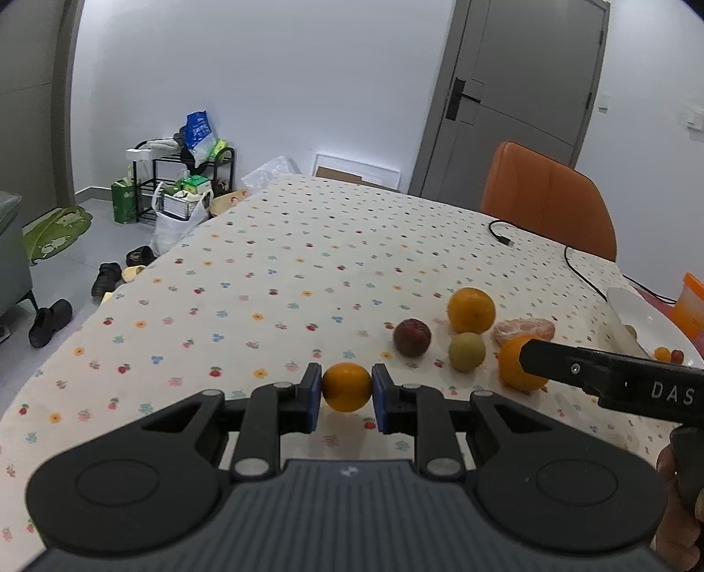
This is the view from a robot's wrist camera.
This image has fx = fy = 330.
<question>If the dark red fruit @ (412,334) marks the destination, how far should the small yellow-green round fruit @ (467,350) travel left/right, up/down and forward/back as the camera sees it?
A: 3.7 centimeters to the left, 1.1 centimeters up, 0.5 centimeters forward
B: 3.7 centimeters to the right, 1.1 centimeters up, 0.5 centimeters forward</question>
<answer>A</answer>
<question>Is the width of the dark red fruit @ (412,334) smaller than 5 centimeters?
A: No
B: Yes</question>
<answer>B</answer>
